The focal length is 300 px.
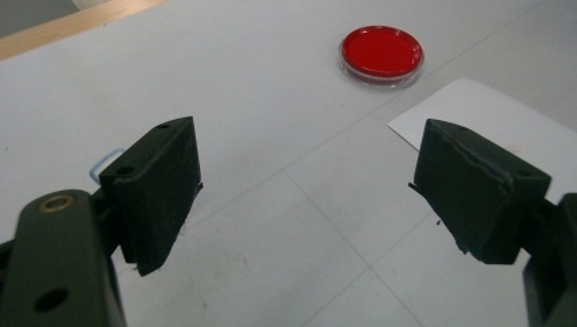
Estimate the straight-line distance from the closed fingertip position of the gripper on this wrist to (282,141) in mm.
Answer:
133

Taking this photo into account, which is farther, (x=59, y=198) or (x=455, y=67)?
(x=455, y=67)

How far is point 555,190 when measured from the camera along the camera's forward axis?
20.6 cm

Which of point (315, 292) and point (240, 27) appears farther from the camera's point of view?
point (240, 27)

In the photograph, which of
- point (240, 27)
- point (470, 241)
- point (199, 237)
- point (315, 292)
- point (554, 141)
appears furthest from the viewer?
point (240, 27)

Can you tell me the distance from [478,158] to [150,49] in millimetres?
328

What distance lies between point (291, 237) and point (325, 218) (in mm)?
27

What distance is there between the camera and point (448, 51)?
29.8cm

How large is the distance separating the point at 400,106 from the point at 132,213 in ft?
0.779

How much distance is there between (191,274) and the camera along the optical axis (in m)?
0.183

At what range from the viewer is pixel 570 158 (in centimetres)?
21.8

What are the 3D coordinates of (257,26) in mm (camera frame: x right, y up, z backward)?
(-34, 153, -329)

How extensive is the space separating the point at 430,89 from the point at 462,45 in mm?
80

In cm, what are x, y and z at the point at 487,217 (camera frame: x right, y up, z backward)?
(5.1, -1.4, -7.5)

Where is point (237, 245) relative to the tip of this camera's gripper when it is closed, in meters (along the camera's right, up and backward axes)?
(-0.038, -0.058, -0.085)

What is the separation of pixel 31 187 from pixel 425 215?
0.948ft

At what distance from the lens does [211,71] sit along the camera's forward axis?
0.290 m

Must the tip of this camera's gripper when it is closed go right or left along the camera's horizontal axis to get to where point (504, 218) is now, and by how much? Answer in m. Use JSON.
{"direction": "right", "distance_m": 0.048}

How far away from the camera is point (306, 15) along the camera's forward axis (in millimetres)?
339

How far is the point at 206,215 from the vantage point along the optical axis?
0.671 ft

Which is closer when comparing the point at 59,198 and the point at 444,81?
the point at 59,198

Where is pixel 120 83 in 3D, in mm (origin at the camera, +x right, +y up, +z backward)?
(-163, 77, -284)

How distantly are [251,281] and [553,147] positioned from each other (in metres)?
0.244

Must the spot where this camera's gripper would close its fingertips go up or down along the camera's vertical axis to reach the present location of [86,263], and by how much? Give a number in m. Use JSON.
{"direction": "down", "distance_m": 0.023}

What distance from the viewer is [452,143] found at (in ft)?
0.285

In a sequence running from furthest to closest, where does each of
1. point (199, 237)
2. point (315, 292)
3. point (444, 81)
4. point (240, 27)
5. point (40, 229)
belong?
point (240, 27) > point (444, 81) > point (199, 237) > point (315, 292) > point (40, 229)

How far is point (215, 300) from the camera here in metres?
0.174
